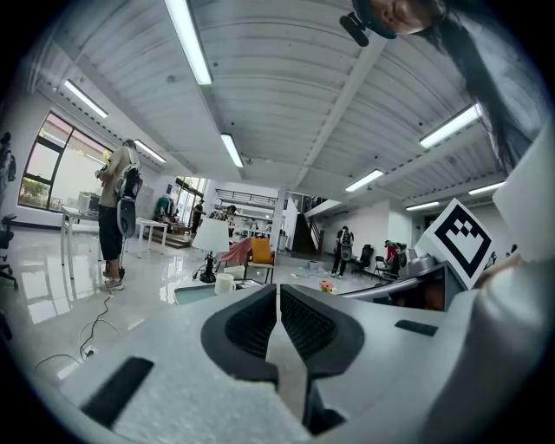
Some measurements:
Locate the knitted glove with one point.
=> I can't answer that: there isn't a knitted glove in the photo.
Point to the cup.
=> (226, 284)
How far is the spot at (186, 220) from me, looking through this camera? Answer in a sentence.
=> I'd say 5.07 m.
